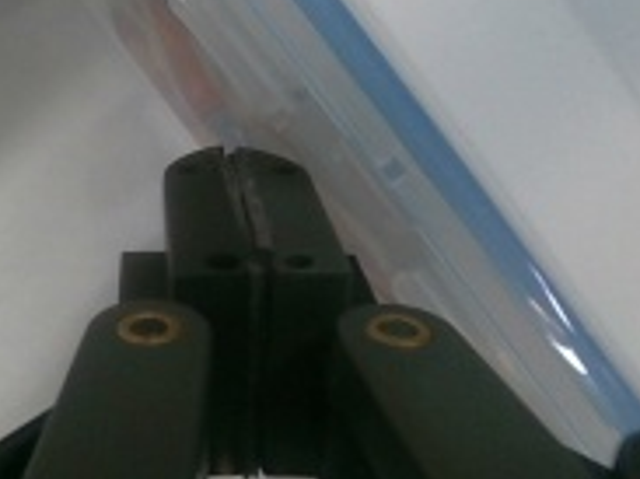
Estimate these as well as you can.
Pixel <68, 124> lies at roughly 5.1 inches from the camera.
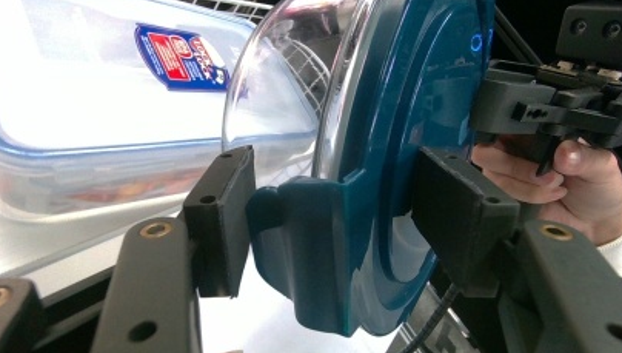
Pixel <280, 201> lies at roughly 3.6 inches from the camera.
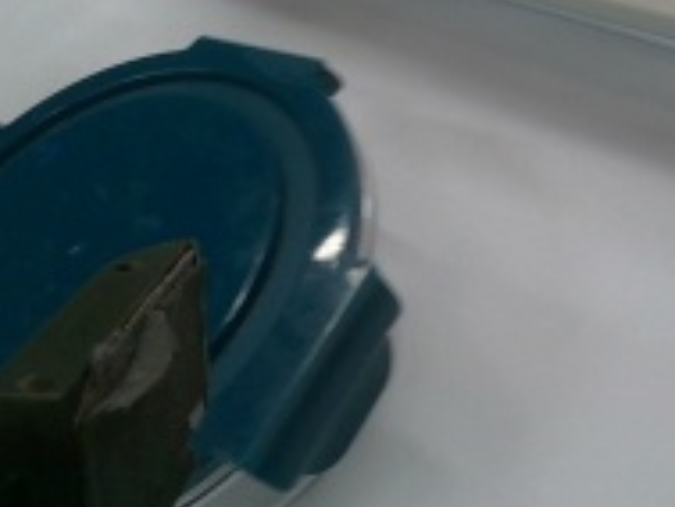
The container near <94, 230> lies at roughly 8.2 inches from the camera.
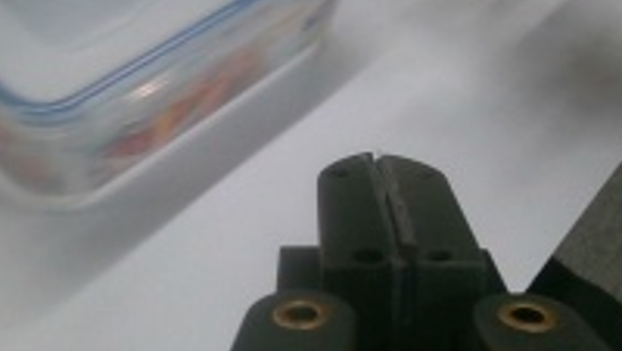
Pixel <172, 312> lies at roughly 10.1 inches from the camera.
